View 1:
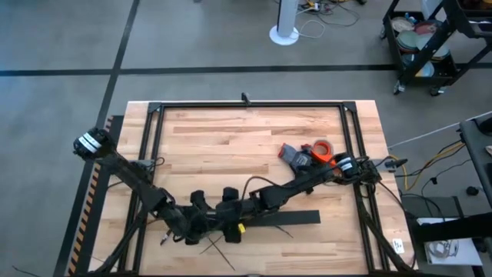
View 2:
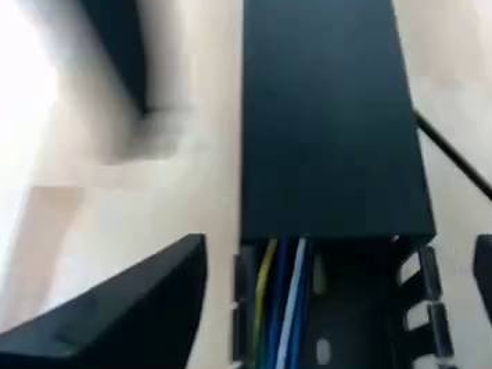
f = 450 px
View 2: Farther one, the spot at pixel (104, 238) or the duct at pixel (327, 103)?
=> The spot at pixel (104, 238) is farther.
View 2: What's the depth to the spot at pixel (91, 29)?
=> 6.6 cm from the camera.
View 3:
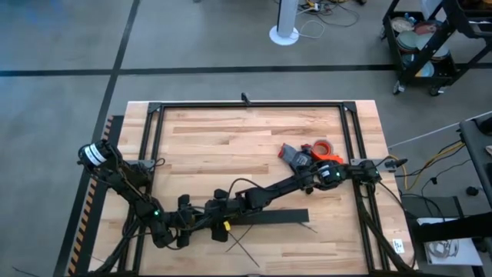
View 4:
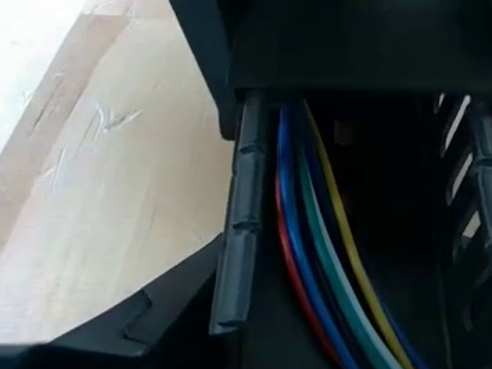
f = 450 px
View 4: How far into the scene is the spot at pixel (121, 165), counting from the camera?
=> Approximately 14.4 cm.
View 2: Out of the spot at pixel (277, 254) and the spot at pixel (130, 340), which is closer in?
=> The spot at pixel (130, 340) is closer.
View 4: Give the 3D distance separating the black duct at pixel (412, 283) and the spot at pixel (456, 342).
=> Around 1.6 cm.
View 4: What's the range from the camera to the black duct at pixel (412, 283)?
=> The camera is 10.1 cm from the black duct at pixel (412, 283).
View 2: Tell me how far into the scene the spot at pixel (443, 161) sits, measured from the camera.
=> Estimated at 15.5 cm.
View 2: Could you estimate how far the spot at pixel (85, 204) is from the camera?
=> The depth is 15.7 cm.
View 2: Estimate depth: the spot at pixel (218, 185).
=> 15.6 cm.
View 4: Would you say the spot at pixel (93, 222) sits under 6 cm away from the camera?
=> nope
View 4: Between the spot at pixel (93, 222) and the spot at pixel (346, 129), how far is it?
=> Straight line: 7.6 cm.
